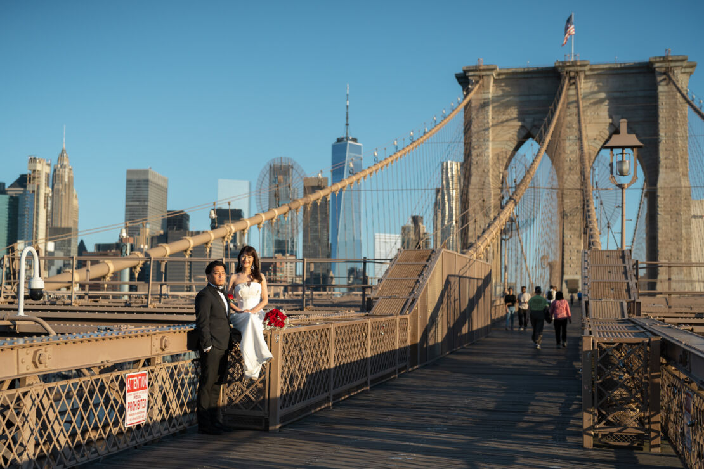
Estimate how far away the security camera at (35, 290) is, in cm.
1025.0
